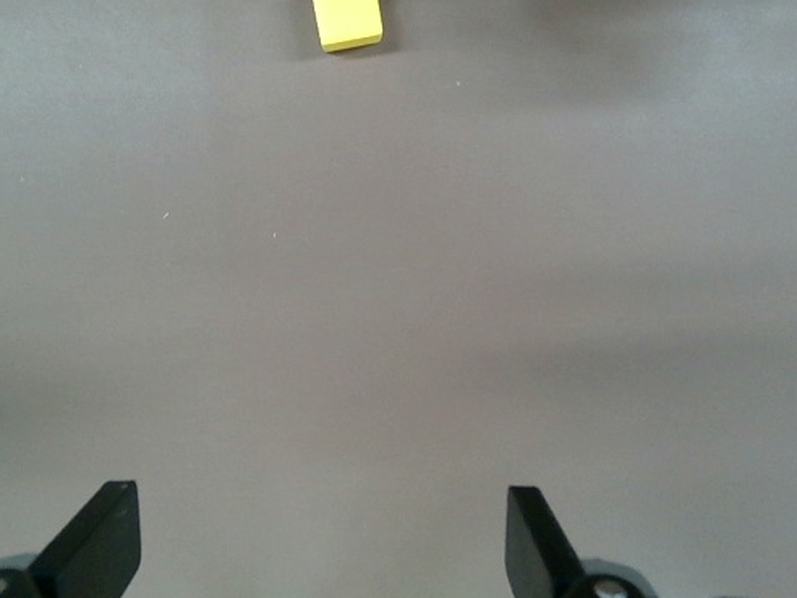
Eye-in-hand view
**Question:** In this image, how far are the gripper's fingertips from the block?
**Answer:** 16 inches

